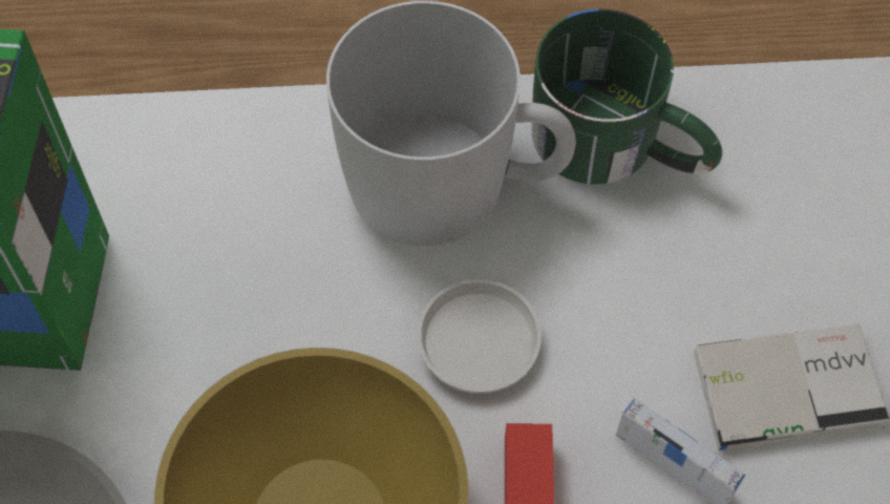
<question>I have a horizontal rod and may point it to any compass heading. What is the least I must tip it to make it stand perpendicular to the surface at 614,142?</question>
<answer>1 deg</answer>
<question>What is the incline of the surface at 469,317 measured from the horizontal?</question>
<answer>0 deg</answer>
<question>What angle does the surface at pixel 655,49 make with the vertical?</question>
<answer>0 deg</answer>
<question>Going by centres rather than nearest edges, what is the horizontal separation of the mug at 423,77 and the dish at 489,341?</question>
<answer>0.104 meters</answer>
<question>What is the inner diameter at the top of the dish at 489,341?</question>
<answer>0.060 meters</answer>
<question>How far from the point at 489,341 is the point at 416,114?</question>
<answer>0.146 meters</answer>
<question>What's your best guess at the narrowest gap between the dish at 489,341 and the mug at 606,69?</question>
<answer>0.080 meters</answer>
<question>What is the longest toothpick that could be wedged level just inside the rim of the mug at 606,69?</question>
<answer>0.070 meters</answer>
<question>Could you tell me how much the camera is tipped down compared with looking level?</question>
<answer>61 deg</answer>
